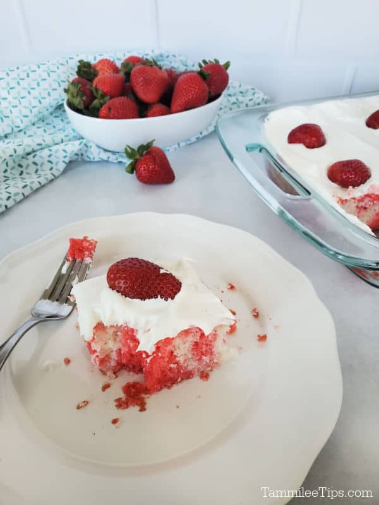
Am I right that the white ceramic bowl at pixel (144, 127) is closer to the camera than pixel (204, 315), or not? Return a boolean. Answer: false
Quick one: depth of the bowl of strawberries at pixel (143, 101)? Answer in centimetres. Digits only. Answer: 64.2
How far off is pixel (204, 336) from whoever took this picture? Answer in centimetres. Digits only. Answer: 40.9
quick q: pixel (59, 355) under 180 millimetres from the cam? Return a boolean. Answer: false
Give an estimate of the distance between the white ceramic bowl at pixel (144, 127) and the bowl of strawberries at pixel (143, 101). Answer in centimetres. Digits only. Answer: 4.0
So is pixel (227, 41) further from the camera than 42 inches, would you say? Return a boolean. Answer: false
